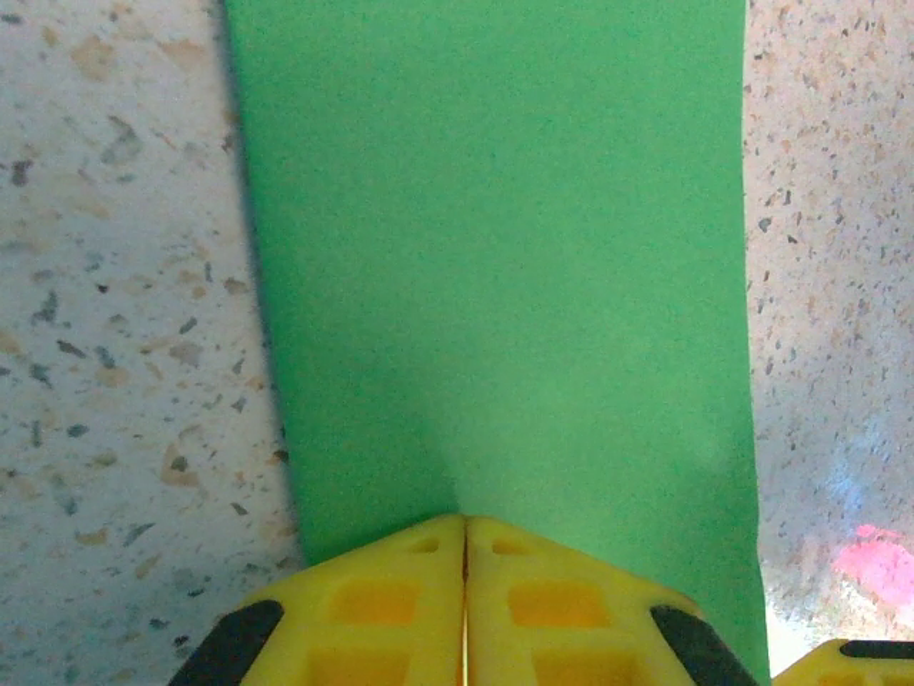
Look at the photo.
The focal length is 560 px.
(1) What distance lies between the green paper near x=496, y=186 and the tips of the gripper? No need to be exact.
Solution: 2 inches
